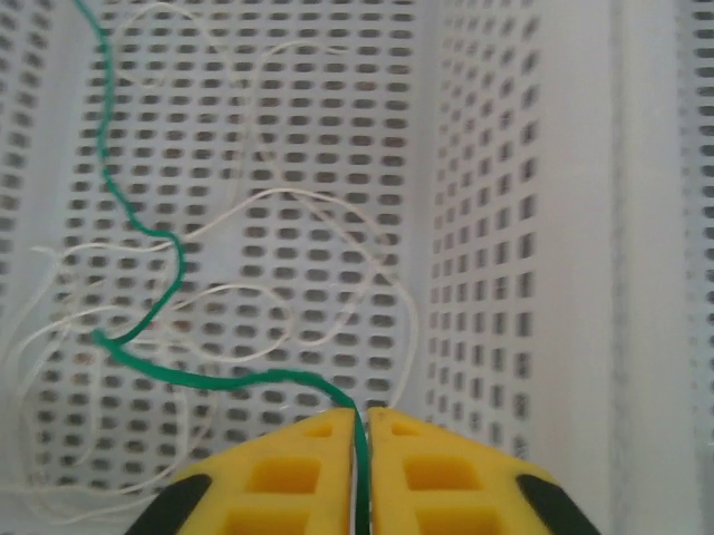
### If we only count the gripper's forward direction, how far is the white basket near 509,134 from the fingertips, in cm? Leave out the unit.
6.5

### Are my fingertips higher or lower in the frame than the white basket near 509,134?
lower

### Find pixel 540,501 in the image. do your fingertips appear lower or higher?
higher

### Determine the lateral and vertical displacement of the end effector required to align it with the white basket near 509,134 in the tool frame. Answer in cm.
right: 4.4 / up: 5.1

